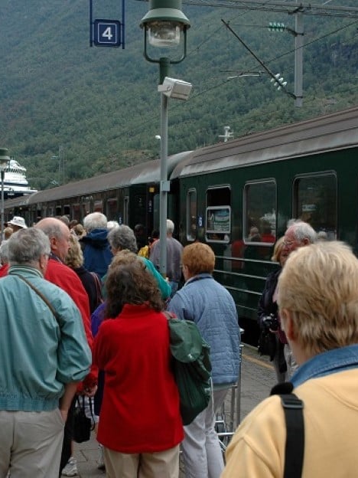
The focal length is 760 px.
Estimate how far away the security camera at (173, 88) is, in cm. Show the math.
Edges: (158, 85), (191, 93)
True size ≈ 30.9 cm
Apparent size = √((191 - 158)² + (93 - 85)²) = 34 px
Distance = focal length × true size / apparent size = 760 × 30.9 / 34 = 690.7 cm
